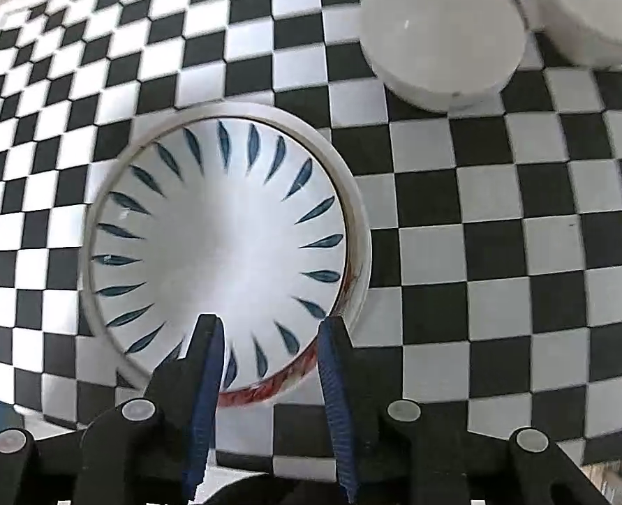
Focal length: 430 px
[request] From the camera's point of view, is pixel x=417, y=23 more than 40 cm away?
[reply] Nope.
[request] Depth to pixel x=315, y=260, please.
[reply] 26.7 cm.
[request] Is it pixel x=374, y=144 or pixel x=130, y=419 that's closer to the camera?
[reply] Pixel x=130, y=419.
[request] In this picture, how far from the camera is pixel x=7, y=221?
[reply] 36.3 cm.
[request] Tell me by how much pixel x=105, y=19 is farther from the camera than pixel x=590, y=253.
[reply] 13.2 cm.
